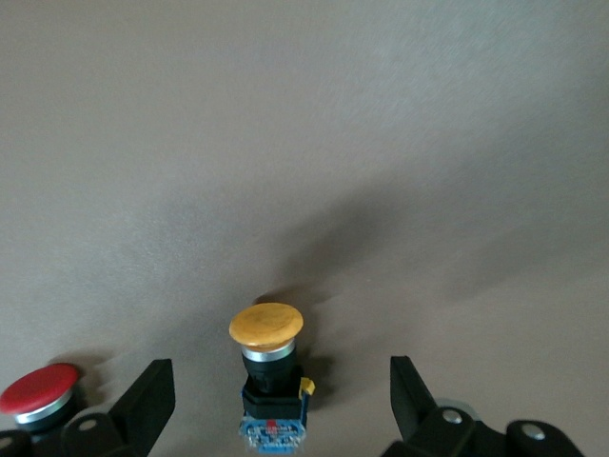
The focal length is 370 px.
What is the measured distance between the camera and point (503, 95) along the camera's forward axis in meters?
0.176

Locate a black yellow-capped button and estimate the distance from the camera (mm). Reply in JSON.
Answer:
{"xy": [265, 326], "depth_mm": 192}

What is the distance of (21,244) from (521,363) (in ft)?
0.973

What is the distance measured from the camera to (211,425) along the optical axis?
232mm

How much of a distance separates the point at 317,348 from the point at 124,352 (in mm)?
119

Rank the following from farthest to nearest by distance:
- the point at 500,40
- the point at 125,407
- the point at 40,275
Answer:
the point at 40,275 → the point at 500,40 → the point at 125,407

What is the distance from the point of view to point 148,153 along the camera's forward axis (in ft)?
0.645

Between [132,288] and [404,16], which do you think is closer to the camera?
[404,16]

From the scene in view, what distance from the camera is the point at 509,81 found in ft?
0.571

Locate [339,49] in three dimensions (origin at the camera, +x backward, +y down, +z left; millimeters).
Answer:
(-177, -87, -16)

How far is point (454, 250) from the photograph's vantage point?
19.4 cm

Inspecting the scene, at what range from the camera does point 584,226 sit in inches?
7.31

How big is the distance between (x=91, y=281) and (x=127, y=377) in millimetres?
65

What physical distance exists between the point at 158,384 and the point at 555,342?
7.97 inches

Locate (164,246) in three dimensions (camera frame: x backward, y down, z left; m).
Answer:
(-0.208, 0.009, 0.081)

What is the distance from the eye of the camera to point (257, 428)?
0.655 feet

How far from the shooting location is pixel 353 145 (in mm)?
187

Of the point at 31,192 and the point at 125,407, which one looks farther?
the point at 31,192
